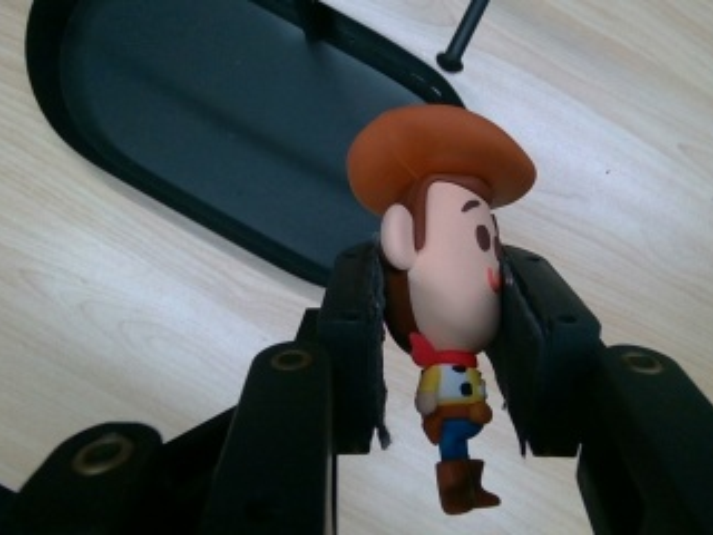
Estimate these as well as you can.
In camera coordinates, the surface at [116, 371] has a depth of 35 cm.
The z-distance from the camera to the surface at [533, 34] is 31 cm.
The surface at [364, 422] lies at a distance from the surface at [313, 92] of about 28 cm.
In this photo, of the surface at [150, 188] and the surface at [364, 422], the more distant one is the surface at [150, 188].
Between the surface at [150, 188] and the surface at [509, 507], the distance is 33 cm.
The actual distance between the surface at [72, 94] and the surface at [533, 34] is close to 31 cm.
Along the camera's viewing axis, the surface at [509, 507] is 33 cm out.
